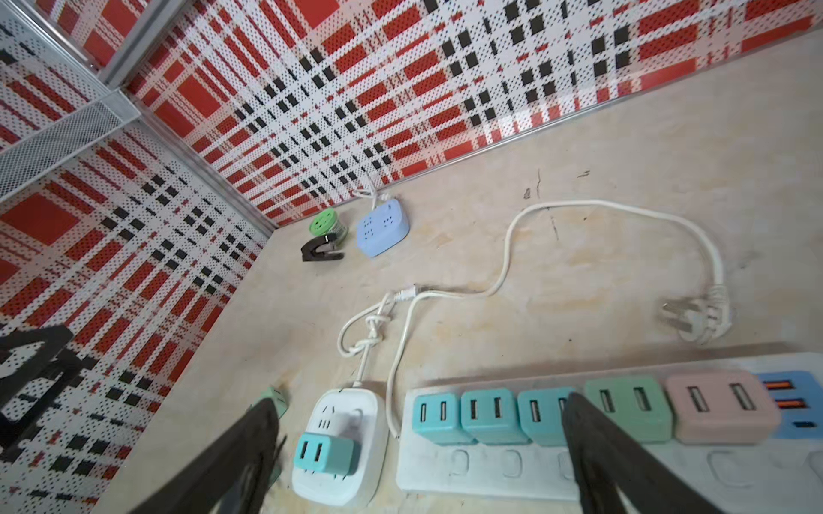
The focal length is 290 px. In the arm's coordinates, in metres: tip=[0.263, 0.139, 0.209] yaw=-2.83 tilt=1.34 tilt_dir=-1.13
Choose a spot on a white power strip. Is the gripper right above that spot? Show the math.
White power strip: pixel (735, 477)
Spot straight below the gripper: (544, 513)
Offset right in the picture ≈ 0.113 m
Offset up in the picture ≈ 0.002 m
Picture right, in the arm's axes = (cos(yaw), sin(yaw)) = (cos(-2.83), sin(-2.83)) = (-0.952, -0.307)
Picture up, in the arm's axes = (-sin(yaw), cos(yaw)) = (0.307, -0.952)
Move = offset right · picture right + offset up · picture up = 0.113 · (-0.952, -0.307) + 0.002 · (0.307, -0.952) = (-0.107, -0.037) m
Goal = tip + move = (0.263, 0.139) + (-0.107, -0.037) = (0.156, 0.102) m
Distance to move = √((-0.107)² + (-0.037)²) = 0.113 m
Lined up (within 0.02 m)? 0.113 ≥ 0.02, so no
